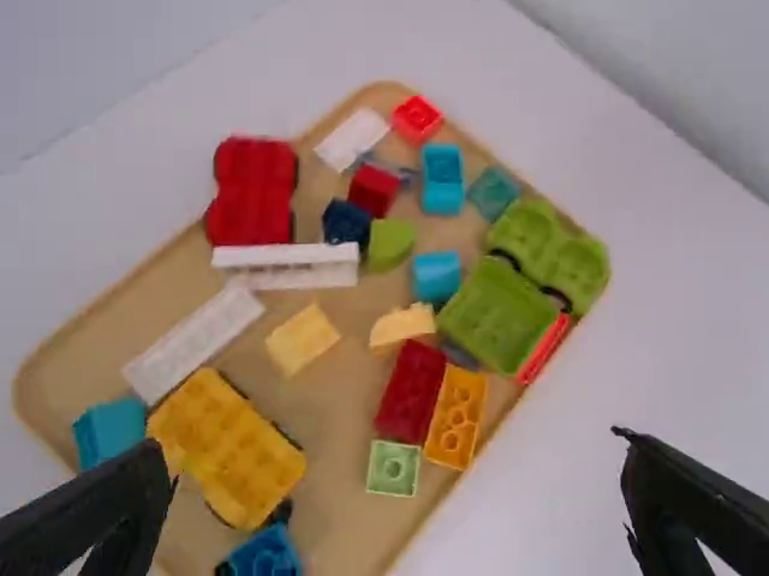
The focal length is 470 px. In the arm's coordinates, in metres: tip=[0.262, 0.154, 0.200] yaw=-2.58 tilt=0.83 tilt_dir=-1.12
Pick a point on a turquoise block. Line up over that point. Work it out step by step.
Turquoise block: at (108, 432)
Spot straight below the gripper: (353, 470)
Offset right in the picture ~ -0.151 m
Offset up in the picture ~ 0.022 m
Picture right, in the arm's axes = (cos(yaw), sin(yaw)) = (cos(-2.58), sin(-2.58)) = (-0.846, -0.533)
Picture up, in the arm's axes = (-sin(yaw), cos(yaw)) = (0.533, -0.846)
Move = offset right * picture right + offset up * picture up = -0.151 * (-0.846, -0.533) + 0.022 * (0.533, -0.846) = (0.139, 0.062) m
Goal = tip + move = (0.262, 0.154) + (0.139, 0.062) = (0.401, 0.216) m
Length of the move = sqrt(0.139**2 + 0.062**2) = 0.152 m
Lined up before the move (within 0.02 m)? 0.152 >= 0.02, so no
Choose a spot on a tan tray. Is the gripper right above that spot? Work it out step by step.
Tan tray: at (335, 420)
Spot straight below the gripper: (353, 470)
Offset right in the picture ~ -0.014 m
Offset up in the picture ~ 0.032 m
Picture right, in the arm's axes = (cos(yaw), sin(yaw)) = (cos(-2.58), sin(-2.58)) = (-0.846, -0.533)
Picture up, in the arm's axes = (-sin(yaw), cos(yaw)) = (0.533, -0.846)
Move = offset right * picture right + offset up * picture up = -0.014 * (-0.846, -0.533) + 0.032 * (0.533, -0.846) = (0.029, -0.020) m
Goal = tip + move = (0.262, 0.154) + (0.029, -0.020) = (0.291, 0.134) m
Length of the move = sqrt(0.029**2 + (-0.020)**2) = 0.035 m
Lined up (within 0.02 m)? 0.035 >= 0.02, so no
